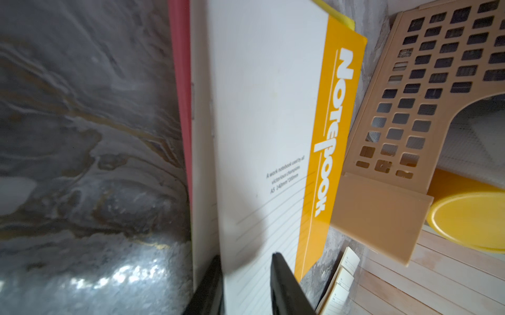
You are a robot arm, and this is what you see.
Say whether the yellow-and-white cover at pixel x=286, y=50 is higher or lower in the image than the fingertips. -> Higher.
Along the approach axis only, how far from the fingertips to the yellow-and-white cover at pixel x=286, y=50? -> 3.0cm.
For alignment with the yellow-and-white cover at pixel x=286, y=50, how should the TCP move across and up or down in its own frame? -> 1.7cm right / 9.4cm up.
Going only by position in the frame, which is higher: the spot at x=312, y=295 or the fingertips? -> The fingertips.
